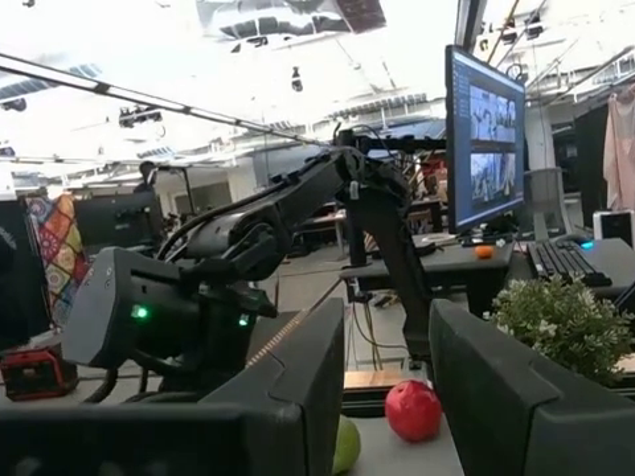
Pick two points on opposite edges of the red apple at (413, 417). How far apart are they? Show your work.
Real size ≈ 8.2 cm
Endpoints: (413, 381), (413, 442)
Size in the image = 442 - 381 = 61 px
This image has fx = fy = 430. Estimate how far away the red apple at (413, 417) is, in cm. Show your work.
Depth = focal length · real size / size in the image = 430 · 8.2 / 61 = 57.8 cm
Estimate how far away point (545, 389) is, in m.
0.062
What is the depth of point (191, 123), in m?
4.974
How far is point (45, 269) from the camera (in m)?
4.490
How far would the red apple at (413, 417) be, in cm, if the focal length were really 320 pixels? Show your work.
Depth = focal length · real size / size in the image = 320 · 8.2 / 61 = 43.0 cm
